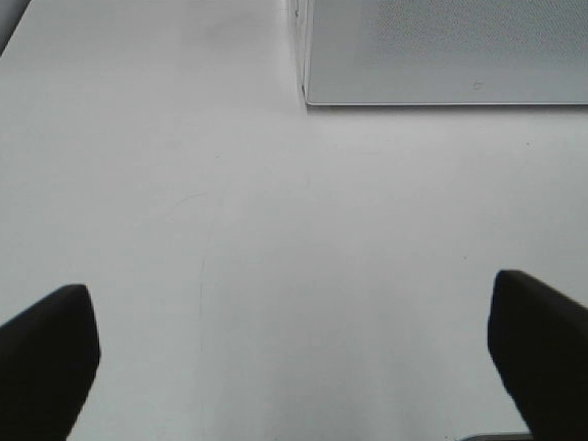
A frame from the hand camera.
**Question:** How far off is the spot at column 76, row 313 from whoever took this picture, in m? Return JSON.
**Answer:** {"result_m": 0.112}

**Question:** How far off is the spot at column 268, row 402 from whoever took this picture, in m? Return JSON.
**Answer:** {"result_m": 0.335}

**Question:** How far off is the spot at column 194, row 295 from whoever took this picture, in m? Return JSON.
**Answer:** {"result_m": 0.384}

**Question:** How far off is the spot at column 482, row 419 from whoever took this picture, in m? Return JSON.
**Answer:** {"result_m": 0.333}

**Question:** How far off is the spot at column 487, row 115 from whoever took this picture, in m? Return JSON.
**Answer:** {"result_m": 0.528}

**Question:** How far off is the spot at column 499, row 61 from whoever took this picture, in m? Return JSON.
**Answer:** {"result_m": 0.485}

